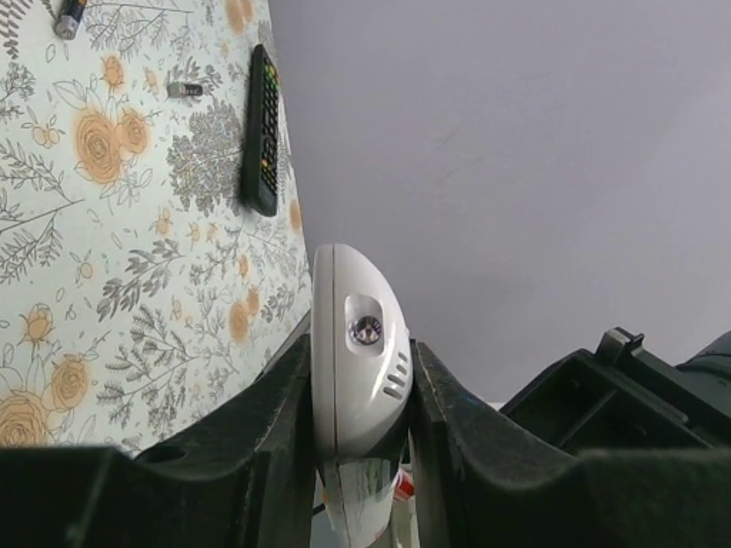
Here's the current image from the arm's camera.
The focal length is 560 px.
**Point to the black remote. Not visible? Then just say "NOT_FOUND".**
(263, 129)

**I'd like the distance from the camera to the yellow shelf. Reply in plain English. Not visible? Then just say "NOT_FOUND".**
NOT_FOUND

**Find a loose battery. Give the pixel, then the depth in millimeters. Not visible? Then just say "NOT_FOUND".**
(72, 9), 316 mm

